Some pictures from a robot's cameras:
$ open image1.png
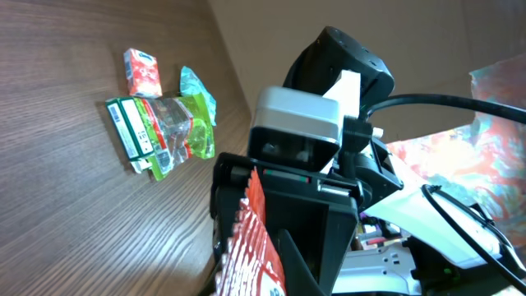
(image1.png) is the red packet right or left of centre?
left

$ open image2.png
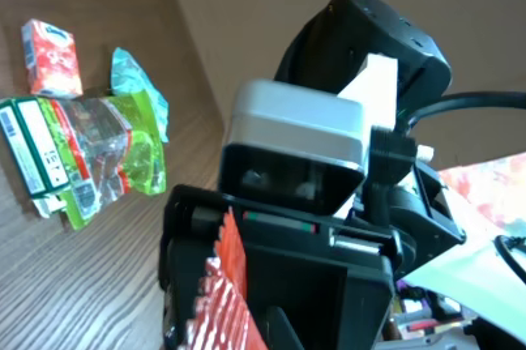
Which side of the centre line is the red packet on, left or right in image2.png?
left

